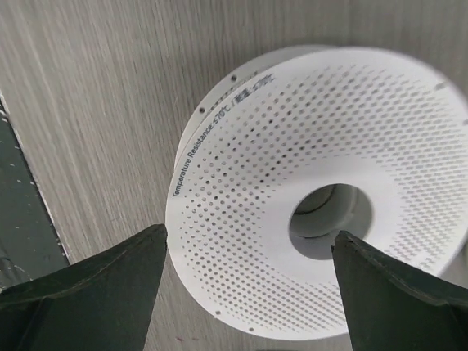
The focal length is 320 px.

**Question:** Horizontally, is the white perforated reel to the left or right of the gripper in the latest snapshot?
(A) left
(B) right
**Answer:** B

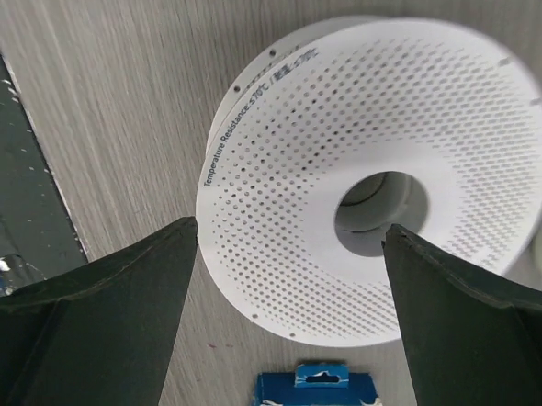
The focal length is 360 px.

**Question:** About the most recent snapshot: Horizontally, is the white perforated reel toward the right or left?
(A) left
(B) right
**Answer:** B

